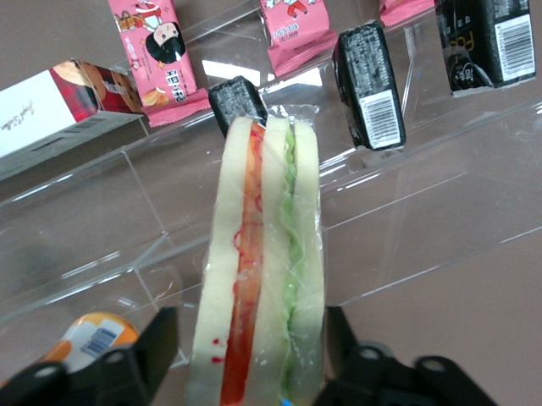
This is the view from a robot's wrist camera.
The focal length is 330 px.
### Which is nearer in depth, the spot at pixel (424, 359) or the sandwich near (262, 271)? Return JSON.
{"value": "spot at pixel (424, 359)"}

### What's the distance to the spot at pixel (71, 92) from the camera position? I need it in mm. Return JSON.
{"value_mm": 226}

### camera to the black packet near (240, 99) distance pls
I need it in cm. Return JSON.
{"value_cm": 19.4}

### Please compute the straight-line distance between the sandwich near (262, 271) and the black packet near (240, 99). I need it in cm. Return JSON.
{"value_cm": 11.0}

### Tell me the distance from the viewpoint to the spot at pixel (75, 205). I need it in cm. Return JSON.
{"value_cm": 35.4}

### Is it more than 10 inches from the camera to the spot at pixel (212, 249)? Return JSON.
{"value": false}

